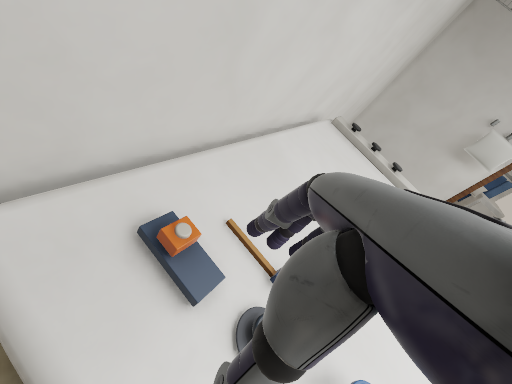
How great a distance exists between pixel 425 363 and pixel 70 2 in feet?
1.401

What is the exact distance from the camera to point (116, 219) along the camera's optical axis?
1.384 ft

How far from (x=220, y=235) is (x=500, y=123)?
3.336 m

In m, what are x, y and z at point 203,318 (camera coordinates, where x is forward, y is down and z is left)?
(0.400, 0.210, 0.087)

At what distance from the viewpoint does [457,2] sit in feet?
6.068

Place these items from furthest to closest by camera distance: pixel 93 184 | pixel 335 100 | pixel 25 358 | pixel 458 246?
pixel 335 100
pixel 93 184
pixel 25 358
pixel 458 246

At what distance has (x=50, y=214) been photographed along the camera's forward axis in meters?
0.371

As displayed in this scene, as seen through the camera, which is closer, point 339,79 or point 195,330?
point 195,330

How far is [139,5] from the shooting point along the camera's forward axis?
33.3 centimetres

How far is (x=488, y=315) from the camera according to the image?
4.3cm

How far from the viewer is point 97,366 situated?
0.980ft

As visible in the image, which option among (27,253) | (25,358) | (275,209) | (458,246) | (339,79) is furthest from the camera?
(339,79)

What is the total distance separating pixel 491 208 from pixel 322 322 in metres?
4.887

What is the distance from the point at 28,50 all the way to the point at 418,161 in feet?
11.519

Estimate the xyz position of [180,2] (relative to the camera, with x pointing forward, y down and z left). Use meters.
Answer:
(0.369, -0.291, 0.116)

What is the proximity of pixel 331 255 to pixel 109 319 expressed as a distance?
0.375 meters

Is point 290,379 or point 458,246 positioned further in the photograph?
point 290,379

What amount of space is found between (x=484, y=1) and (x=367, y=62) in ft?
6.663

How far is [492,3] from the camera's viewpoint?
7.375 ft

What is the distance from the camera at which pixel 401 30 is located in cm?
136.7

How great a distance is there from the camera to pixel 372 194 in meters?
0.085

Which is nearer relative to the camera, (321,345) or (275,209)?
(321,345)

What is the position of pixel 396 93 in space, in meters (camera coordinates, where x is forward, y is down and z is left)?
(2.861, -1.172, -1.672)
